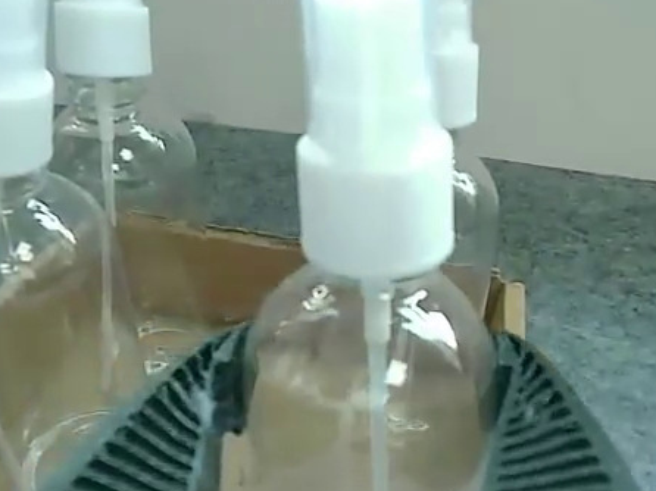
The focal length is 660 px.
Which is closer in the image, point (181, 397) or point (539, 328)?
point (181, 397)

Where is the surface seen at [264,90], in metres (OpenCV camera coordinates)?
(-0.035, -0.086, 0.363)

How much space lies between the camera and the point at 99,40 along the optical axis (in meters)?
0.155

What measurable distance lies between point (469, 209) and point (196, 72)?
24.8 cm

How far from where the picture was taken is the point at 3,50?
0.116 meters

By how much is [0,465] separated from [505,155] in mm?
267

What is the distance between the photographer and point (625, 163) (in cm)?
33.7

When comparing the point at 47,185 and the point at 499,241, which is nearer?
the point at 47,185

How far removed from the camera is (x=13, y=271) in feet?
0.463

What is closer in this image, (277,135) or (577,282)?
(577,282)

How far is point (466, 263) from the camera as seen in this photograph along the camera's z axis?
0.553 ft

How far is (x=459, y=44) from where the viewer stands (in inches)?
5.36

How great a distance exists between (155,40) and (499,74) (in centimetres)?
18.6

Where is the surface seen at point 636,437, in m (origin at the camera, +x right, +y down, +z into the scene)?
(0.097, 0.060, 0.211)

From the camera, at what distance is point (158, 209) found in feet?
0.613

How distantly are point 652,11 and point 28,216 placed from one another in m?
0.279

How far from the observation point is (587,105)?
325 mm

